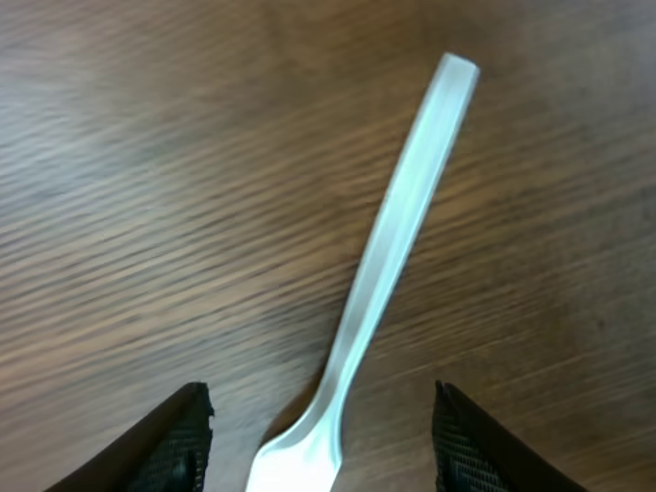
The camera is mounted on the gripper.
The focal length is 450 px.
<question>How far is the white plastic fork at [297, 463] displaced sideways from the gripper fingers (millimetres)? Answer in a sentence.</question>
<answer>The left/right gap between the gripper fingers and the white plastic fork at [297, 463] measures 7 mm to the left.</answer>
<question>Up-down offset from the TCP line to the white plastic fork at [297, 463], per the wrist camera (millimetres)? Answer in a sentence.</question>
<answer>Looking through the wrist camera, the vertical separation between the gripper's forward line and the white plastic fork at [297, 463] is 47 mm down.</answer>
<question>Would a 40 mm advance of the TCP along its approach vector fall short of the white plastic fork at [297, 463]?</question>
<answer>nope</answer>
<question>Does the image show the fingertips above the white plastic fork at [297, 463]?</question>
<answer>Yep.</answer>
